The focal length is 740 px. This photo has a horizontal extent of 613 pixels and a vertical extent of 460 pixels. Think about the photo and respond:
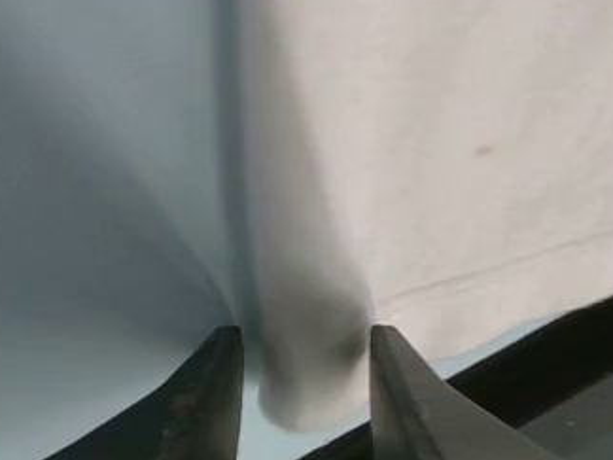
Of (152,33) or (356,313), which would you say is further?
(356,313)

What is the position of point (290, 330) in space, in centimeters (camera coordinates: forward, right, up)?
(14.8, -0.3, -2.0)

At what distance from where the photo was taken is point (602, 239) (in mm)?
176

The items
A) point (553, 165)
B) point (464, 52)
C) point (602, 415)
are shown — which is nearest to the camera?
point (464, 52)

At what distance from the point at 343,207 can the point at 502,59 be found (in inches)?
1.60

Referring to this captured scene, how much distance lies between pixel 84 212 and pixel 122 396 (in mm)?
43

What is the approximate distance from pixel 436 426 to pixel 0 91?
7.6 cm

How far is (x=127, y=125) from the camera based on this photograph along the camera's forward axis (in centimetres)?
11.7

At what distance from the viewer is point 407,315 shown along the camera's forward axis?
0.160m

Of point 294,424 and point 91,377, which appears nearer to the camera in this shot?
point 91,377

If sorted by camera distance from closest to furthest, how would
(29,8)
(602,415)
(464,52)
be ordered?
(29,8) → (464,52) → (602,415)

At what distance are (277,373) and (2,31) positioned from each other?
3.37 inches

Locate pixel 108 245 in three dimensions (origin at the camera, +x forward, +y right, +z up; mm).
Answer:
(127, -34, -2)

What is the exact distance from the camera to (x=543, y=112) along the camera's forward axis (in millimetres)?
149

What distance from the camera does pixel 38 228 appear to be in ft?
0.393

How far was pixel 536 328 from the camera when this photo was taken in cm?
19.6

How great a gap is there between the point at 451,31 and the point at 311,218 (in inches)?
1.63

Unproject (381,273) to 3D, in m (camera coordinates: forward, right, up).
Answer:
(0.151, 0.015, -0.009)

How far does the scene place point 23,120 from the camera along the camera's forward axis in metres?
0.110

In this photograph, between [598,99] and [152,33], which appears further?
[598,99]

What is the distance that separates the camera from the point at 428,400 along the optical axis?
3.96 inches

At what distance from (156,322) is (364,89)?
2.29 inches

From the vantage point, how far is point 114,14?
0.352 feet
